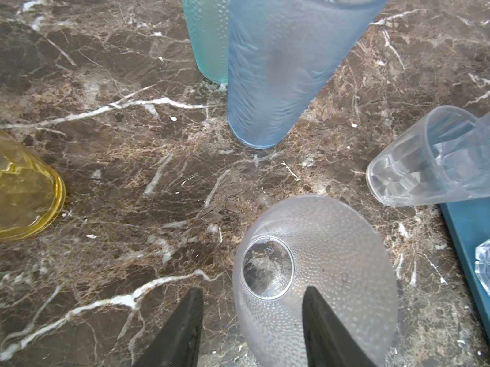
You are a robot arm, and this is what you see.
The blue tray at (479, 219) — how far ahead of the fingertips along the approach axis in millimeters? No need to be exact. 129 millimetres
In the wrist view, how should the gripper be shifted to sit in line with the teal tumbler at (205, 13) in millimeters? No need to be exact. 35 millimetres left, 125 millimetres up
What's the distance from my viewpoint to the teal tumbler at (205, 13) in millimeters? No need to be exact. 159 millimetres
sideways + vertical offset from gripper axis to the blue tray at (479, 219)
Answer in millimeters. 260 millimetres right, 54 millimetres down
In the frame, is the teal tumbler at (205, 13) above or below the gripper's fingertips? above
